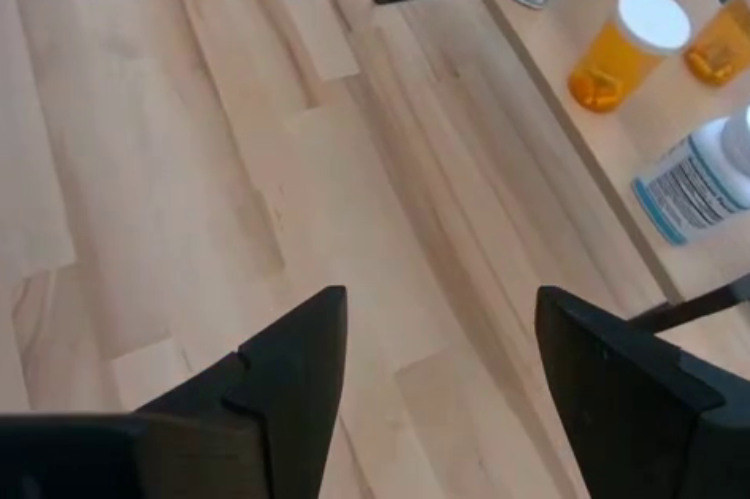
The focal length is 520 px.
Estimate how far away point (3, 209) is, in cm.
38.1
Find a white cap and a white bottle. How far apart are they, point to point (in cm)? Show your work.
White cap: at (650, 18), depth ~ 28.7 cm
White bottle: at (728, 168), depth ~ 25.6 cm
Gap across the image ~ 9.1 cm
Depth gap = 28.7 - 25.6 = 3.1 cm
Straight-line distance = sqrt(gap across the image**2 + depth gap**2) = sqrt(9.1**2 + 3.1**2) = 9.6 cm
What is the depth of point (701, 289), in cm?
29.5
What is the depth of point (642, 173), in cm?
31.2
